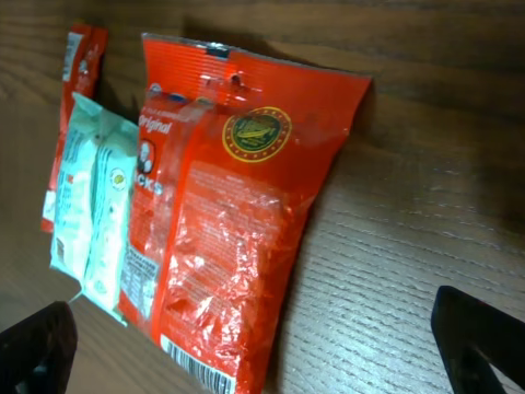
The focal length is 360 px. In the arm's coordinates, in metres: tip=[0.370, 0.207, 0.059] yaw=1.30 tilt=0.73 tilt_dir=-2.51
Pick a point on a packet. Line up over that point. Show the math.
Packet: pixel (246, 116)
Where the gripper would land: (338, 277)
Gap right in the image ~ -0.032 m
Gap up in the image ~ 0.068 m
Image right, in the arm's axes = (cos(yaw), sin(yaw)) = (cos(1.30), sin(1.30)) = (0.267, 0.964)
Image up, in the arm's axes = (-sin(yaw), cos(yaw)) = (-0.964, 0.267)
Move = gap right * image right + gap up * image up = -0.032 * (0.267, 0.964) + 0.068 * (-0.964, 0.267) = (-0.074, -0.013) m
New position = tip + move = (0.370, 0.207) + (-0.074, -0.013) = (0.296, 0.194) m
Length of the move = sqrt((-0.074)**2 + (-0.013)**2) = 0.075 m
Lined up before moving (within 0.02 m)? 0.075 >= 0.02, so no
